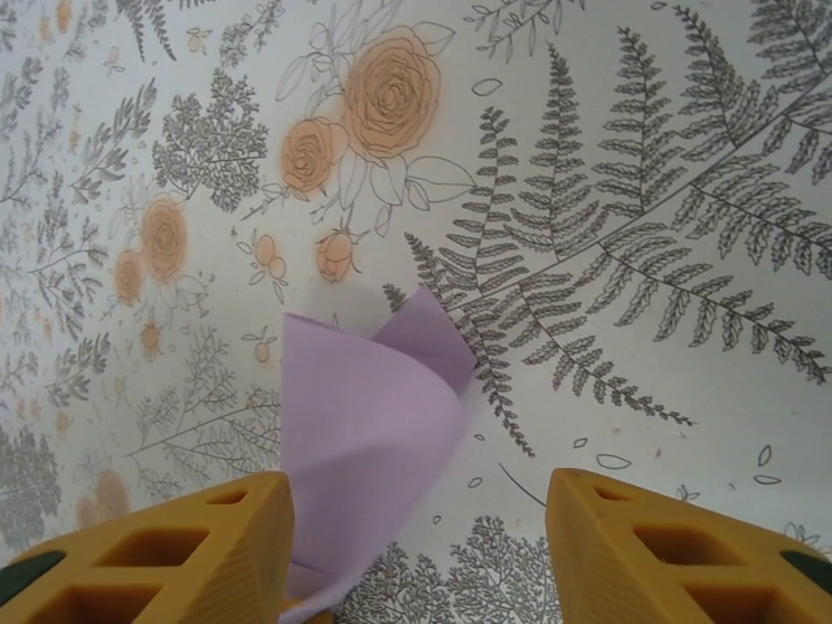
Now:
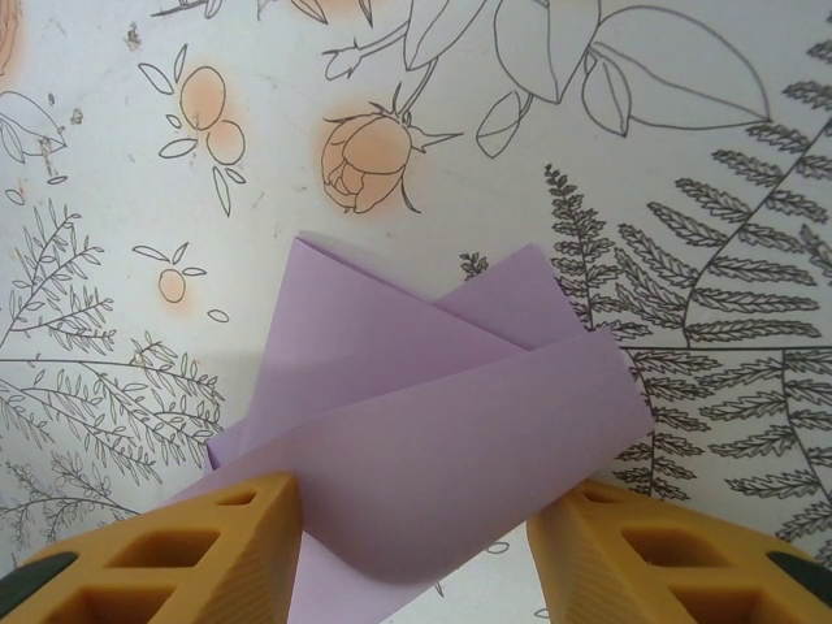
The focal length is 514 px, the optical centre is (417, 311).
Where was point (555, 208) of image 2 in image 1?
[413, 250]
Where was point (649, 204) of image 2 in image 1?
[446, 235]
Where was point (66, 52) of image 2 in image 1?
[206, 248]
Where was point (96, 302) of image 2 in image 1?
[227, 376]
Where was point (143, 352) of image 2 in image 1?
[252, 398]
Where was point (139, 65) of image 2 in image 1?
[237, 244]
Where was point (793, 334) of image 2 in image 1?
[519, 274]
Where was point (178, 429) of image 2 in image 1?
[274, 440]
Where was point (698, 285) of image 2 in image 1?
[477, 265]
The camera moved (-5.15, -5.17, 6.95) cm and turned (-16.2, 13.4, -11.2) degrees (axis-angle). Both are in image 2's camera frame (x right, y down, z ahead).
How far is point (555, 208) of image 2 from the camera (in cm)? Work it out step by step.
Same point in image 1: (413, 250)
Lens distortion: small
Without the rotation = (413, 250) rotated by (16.2, -13.4, 11.2) degrees = (314, 77)
Parallax in x = 314 - 555 = -241 px
Pixels from centre = 314 - 417 = -103 px
Depth = (focal length × move right - pixels from centre × move ahead) / parallax = (514 × (-5.15) - (-103) × 6.95) / (-241) = (-2647.1 - (-715.85)) / (-241) = -1931.25 / (-241) = 8.0 cm
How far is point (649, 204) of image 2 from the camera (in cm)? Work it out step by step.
Same point in image 1: (446, 235)
Lens distortion: small
Without the rotation = (446, 235) rotated by (16.2, -13.4, 11.2) degrees = (353, 70)
Parallax in x = 353 - 649 = -296 px
Pixels from centre = 353 - 417 = -64 px
Depth = (focal length × move right - pixels from centre × move ahead) / parallax = (514 × (-5.15) - (-64) × 6.95) / (-296) = (-2647.1 - (-444.8)) / (-296) = -2202.3 / (-296) = 7.4 cm
